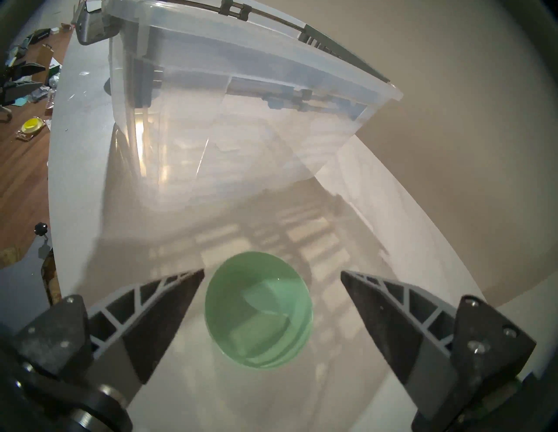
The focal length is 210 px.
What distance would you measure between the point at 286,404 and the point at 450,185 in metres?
0.967

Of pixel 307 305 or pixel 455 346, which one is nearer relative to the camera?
pixel 455 346

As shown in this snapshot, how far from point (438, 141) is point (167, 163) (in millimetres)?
980

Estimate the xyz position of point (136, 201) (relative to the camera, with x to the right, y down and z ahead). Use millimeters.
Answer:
(-184, -16, 265)

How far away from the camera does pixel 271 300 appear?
10.29 inches

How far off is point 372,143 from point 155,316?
1.089 metres

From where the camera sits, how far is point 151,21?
0.085 m

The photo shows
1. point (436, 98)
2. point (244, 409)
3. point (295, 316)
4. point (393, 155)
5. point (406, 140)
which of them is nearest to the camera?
point (244, 409)

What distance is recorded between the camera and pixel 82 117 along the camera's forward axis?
29.6 centimetres

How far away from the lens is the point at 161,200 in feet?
0.810

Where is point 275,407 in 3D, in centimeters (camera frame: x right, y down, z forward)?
(-0.1, 20.7, 19.6)

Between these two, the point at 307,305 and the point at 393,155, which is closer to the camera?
the point at 307,305

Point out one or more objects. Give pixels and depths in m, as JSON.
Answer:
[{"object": "green bowl", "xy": [258, 310], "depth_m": 0.250}]

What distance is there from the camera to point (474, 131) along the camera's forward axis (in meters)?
0.655

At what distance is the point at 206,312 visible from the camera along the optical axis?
0.191 m

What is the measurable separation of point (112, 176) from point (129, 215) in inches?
2.83

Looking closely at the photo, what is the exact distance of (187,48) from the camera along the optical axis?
4.54 inches

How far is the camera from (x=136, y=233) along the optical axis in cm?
24.2
